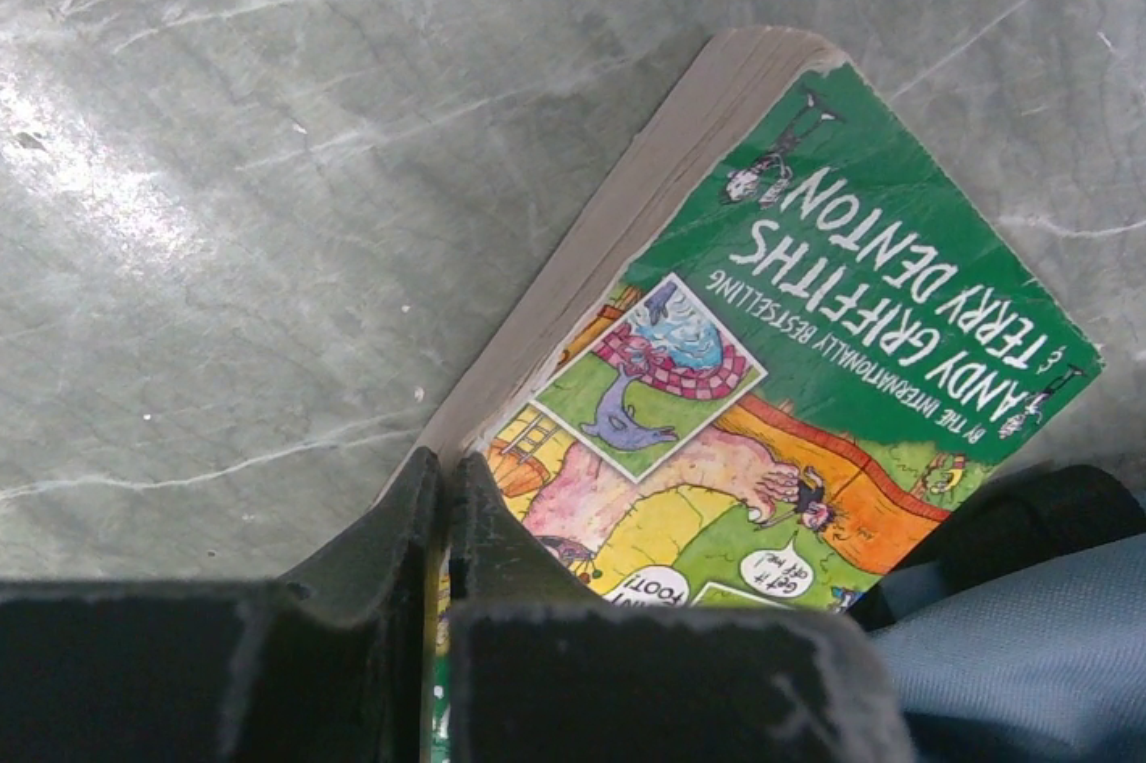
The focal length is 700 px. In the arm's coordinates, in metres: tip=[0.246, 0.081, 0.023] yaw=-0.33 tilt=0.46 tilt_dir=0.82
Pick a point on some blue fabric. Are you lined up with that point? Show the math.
Blue fabric: at (1028, 662)
Spot straight below the gripper: (442, 419)
Error right in the picture ≈ 0.146 m
Error up in the picture ≈ -0.063 m
Picture right, in the arm's axes = (cos(yaw), sin(yaw)) = (cos(-0.33), sin(-0.33)) = (0.946, -0.324)
Picture up, in the arm's axes = (-sin(yaw), cos(yaw)) = (0.324, 0.946)
Move = error right × picture right + error up × picture up = 0.146 × (0.946, -0.324) + (-0.063) × (0.324, 0.946) = (0.118, -0.107) m
New position = tip + move = (0.246, 0.081) + (0.118, -0.107) = (0.364, -0.026) m
Length of the move = √(0.118² + (-0.107)²) = 0.159 m
Lined up (within 0.02 m)? 0.159 ≥ 0.02, so no
